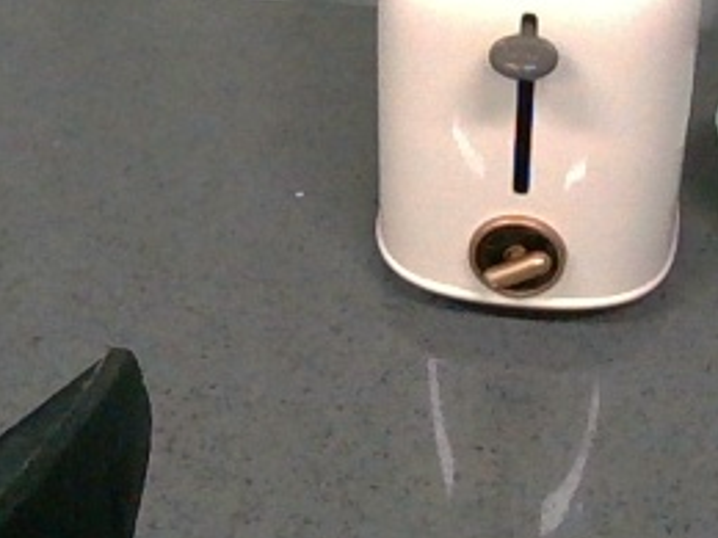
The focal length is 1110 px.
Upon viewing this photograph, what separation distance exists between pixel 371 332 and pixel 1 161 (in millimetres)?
246

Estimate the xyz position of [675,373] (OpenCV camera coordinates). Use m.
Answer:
(0.129, 0.043, 0.446)

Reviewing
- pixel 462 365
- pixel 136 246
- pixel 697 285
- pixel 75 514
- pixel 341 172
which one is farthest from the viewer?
pixel 341 172

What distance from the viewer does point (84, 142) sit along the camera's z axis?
2.028ft

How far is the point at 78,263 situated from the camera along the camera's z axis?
52.5cm

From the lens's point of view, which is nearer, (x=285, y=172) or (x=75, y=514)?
(x=75, y=514)

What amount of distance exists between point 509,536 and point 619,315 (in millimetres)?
131

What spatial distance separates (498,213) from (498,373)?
0.067 meters

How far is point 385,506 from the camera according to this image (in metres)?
0.400

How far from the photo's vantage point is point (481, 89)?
1.319 ft

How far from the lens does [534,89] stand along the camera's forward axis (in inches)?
15.51

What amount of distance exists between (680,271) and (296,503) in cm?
21.1

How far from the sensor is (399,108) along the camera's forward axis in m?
0.431

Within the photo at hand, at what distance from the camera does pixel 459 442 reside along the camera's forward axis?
0.422 m

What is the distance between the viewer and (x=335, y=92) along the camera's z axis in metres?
0.654

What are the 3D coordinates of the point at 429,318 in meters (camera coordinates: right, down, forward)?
(0.031, 0.021, 0.481)

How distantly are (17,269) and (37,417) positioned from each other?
0.453 metres

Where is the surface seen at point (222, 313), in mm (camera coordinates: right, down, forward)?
(-58, 18, 491)

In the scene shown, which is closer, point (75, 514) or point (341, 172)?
point (75, 514)

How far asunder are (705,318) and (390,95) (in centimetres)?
17.0

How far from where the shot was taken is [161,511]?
404 millimetres

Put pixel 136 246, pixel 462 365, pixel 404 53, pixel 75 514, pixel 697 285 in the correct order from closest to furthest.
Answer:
pixel 75 514 < pixel 404 53 < pixel 462 365 < pixel 697 285 < pixel 136 246
